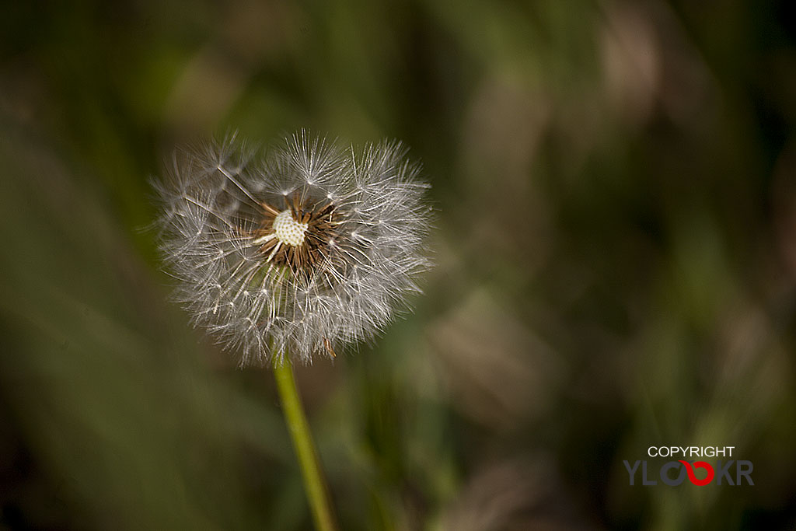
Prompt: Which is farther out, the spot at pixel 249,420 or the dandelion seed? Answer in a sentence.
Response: Between the dandelion seed and the spot at pixel 249,420, the one that lies farther from the camera is the spot at pixel 249,420.

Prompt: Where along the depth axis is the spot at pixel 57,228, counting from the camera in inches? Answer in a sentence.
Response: The spot at pixel 57,228 is at a depth of 7.4 inches.

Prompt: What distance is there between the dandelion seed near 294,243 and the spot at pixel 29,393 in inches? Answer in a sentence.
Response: From the dandelion seed near 294,243 to the spot at pixel 29,393 it is 3.4 inches.

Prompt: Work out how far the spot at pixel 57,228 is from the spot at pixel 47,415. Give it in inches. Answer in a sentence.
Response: The actual distance between the spot at pixel 57,228 and the spot at pixel 47,415 is close to 1.6 inches.

